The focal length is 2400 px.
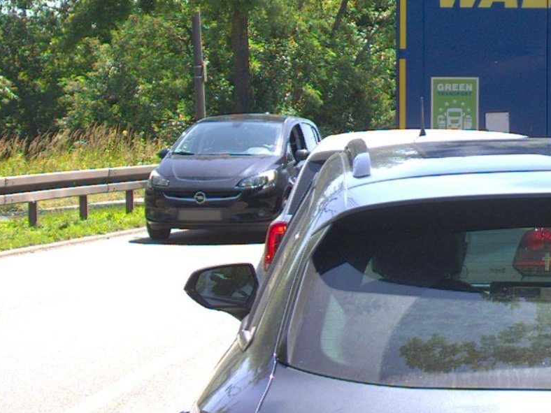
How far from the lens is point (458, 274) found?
4.34 metres

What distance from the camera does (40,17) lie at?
6117 centimetres

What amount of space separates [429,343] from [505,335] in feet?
0.44

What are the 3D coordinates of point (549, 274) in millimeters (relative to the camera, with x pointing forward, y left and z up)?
(4344, -497, -122)

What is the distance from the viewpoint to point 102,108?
55.7m

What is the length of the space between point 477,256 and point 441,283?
98mm

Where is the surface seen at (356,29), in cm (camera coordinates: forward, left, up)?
(5684, -192, 419)

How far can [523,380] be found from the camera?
159 inches

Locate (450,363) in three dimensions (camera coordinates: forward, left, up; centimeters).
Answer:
(407, -30, -27)

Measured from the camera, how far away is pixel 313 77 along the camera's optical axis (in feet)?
176

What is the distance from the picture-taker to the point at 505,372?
13.4 feet

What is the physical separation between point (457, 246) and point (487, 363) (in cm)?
40

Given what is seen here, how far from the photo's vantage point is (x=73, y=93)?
60.9 metres

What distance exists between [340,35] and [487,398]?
50.7 m

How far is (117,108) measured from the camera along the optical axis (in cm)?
5529

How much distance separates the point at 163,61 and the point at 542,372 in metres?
49.9

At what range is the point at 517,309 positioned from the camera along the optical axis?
13.8ft

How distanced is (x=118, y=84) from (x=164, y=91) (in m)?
3.02
